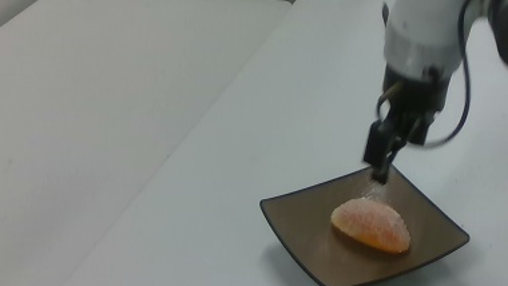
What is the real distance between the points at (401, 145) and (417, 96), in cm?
7.4
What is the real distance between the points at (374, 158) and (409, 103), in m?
0.08
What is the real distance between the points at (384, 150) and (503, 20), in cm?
21.6
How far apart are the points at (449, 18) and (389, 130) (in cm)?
15.4
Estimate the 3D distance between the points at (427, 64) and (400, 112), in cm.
8.2
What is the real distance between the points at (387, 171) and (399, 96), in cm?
10.8
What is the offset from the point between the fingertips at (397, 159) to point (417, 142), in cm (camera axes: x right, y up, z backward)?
2.9, 2.3, -2.1
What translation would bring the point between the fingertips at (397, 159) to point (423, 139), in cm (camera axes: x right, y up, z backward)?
3.5, 2.6, -1.2
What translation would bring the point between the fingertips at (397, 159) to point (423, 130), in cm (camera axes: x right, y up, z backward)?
3.3, 3.8, -0.2
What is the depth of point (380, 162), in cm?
95.2
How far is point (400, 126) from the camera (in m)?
0.95
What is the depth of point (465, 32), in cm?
85.7
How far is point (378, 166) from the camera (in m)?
0.96
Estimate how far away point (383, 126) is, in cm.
93.3
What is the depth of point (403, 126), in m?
0.95
